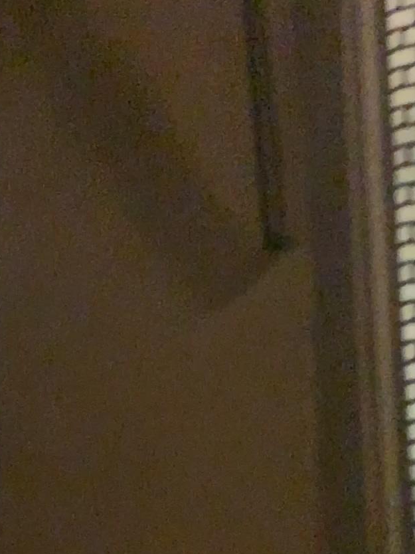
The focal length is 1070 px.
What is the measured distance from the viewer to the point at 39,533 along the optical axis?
3.81 m

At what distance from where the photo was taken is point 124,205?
3743mm

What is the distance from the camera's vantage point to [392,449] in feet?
10.4

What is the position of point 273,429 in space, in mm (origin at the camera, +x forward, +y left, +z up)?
(3310, -205, -475)

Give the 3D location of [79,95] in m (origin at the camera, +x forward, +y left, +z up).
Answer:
(3.90, 0.45, 0.64)

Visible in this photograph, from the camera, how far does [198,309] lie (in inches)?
138

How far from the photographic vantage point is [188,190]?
3.59 meters

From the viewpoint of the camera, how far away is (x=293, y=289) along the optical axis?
10.9 feet

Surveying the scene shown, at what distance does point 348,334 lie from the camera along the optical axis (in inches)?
128

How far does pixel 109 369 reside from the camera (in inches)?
146

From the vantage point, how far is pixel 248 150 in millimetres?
3477
